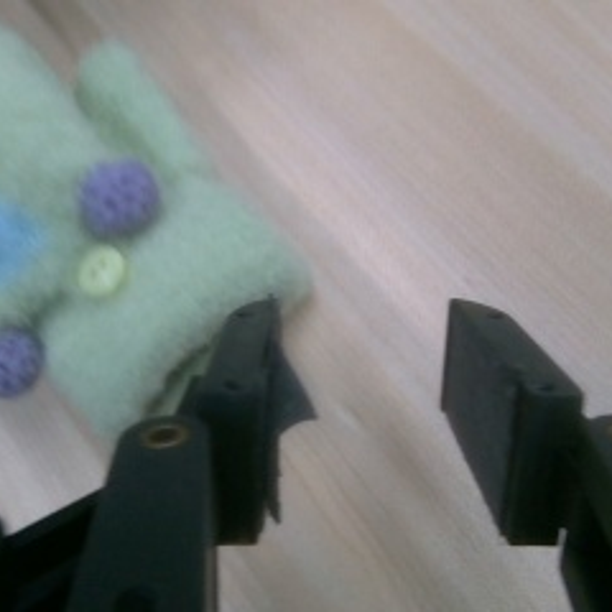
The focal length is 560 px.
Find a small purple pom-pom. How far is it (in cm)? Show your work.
Location: (121, 192)
Edges: (80, 198), (156, 198)
Span in pixels = 156 − 80 = 76 px
Real span ≈ 1.5 cm
Depth = focal length × real span / span in pixels = 560 × 1.5 / 76 = 11.1 cm
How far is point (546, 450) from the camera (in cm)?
7.2
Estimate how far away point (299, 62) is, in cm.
18.3
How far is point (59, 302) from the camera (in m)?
0.122
